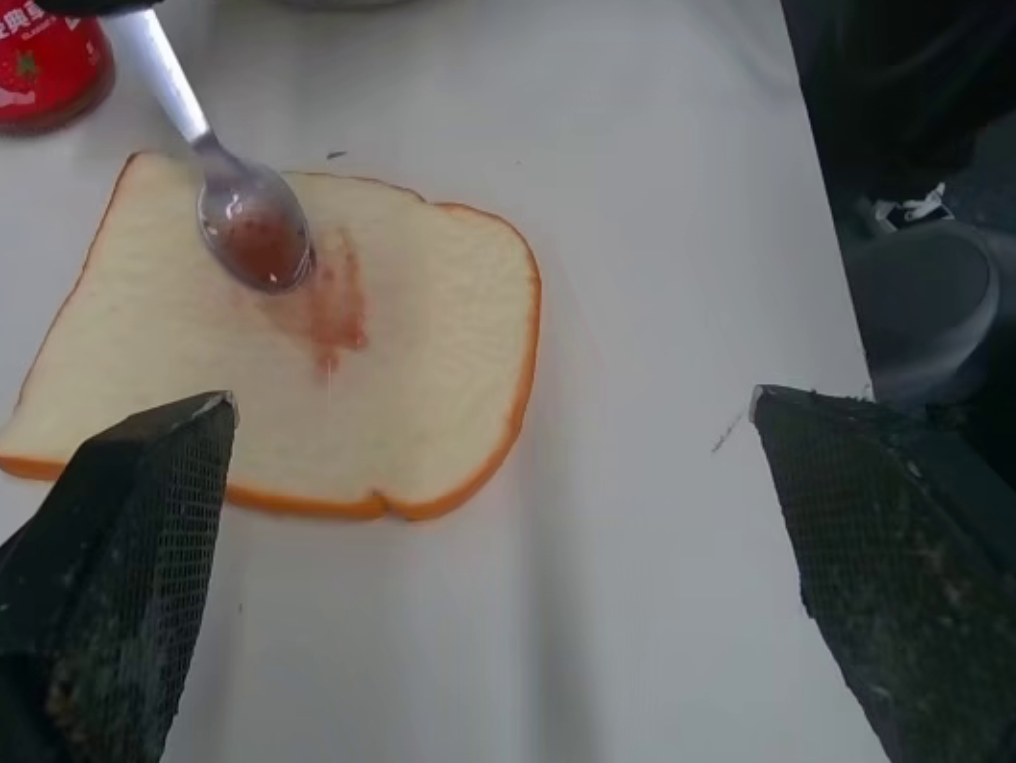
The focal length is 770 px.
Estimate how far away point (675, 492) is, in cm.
20.1
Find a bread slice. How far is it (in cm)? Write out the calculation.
Location: (281, 354)
Edge pixels: (61, 310), (535, 373)
Apparent size = sqrt((535 - 61)^2 + (373 - 310)^2) = 478 px
Real size ≈ 14.0 cm
Distance = focal length * real size / apparent size = 770 * 14.0 / 478 = 22.6 cm
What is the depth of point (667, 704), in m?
0.176
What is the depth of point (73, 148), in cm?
26.6
